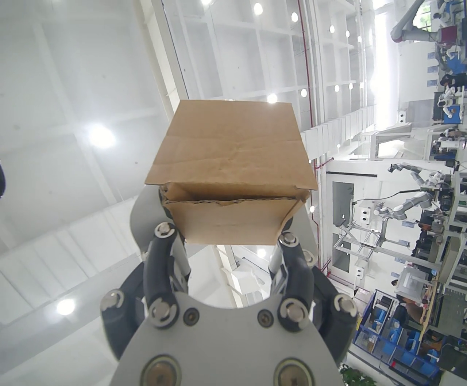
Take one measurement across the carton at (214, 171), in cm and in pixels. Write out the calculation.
True size: about 8.3 cm
Endpoints: (149, 170), (313, 174)
Size in pixels = sqrt((313 - 149)^2 + (174 - 170)^2) = 164 px
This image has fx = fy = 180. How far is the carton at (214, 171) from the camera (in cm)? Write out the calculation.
Depth = focal length * true size / size in pixels = 180 * 8.3 / 164 = 9.1 cm
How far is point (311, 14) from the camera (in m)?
3.320
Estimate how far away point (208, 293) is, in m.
3.388
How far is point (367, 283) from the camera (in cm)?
481.0
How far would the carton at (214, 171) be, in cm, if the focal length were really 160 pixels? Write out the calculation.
Depth = focal length * true size / size in pixels = 160 * 8.3 / 164 = 8.1 cm
